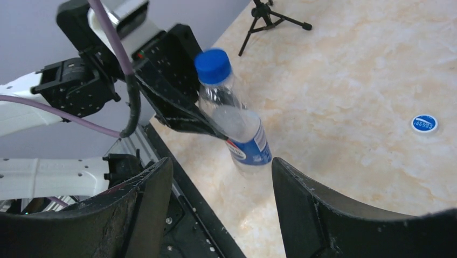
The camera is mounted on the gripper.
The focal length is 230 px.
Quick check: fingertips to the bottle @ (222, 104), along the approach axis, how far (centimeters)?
About 8.3 cm, forward only.
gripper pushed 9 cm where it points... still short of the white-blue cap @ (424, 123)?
yes
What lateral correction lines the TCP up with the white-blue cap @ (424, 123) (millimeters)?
282 mm to the right, roughly.
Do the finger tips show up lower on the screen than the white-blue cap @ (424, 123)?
Yes.
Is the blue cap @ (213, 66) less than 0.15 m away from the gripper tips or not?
yes
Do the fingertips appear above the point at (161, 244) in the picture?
Yes.
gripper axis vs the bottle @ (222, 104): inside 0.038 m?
yes
